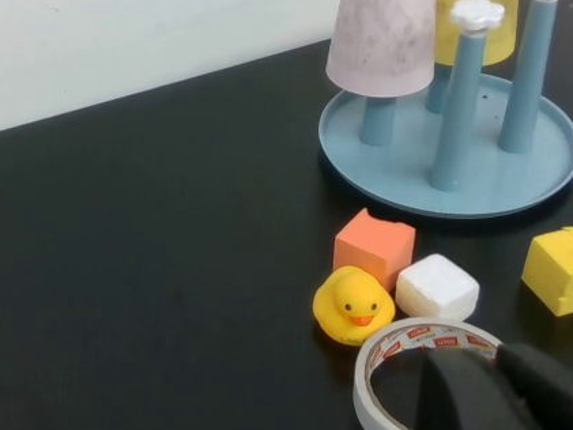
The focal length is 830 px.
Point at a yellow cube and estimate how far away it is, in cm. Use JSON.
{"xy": [564, 259], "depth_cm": 49.7}
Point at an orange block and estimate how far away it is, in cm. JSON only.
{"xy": [373, 245], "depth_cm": 52.0}
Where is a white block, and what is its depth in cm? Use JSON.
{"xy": [433, 289], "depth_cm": 49.9}
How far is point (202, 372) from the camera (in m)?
0.48
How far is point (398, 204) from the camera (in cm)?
59.5
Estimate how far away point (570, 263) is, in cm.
49.3
